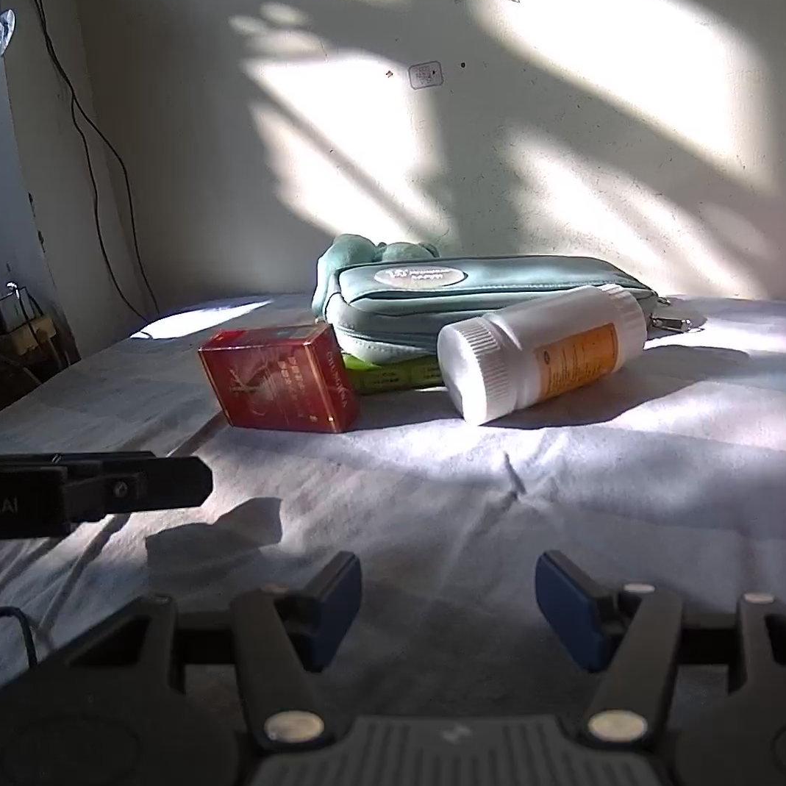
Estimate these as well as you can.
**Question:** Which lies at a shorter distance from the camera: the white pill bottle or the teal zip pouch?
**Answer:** the white pill bottle

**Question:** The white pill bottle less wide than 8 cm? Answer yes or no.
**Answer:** yes

